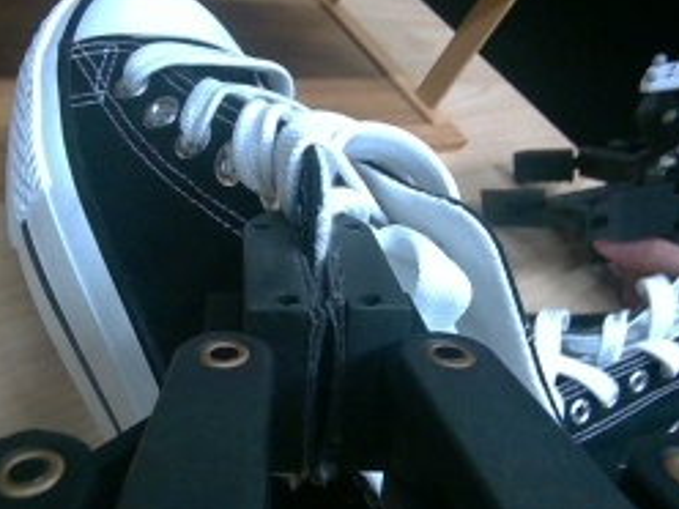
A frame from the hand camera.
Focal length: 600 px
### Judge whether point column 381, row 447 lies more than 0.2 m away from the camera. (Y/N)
N

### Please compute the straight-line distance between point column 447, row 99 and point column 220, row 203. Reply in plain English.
My estimate is 0.401 m.

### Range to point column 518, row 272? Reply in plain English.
0.395 m.

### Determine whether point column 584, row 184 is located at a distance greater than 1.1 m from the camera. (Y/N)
N

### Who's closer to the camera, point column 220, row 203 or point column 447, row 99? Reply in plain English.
Point column 220, row 203 is nearer.

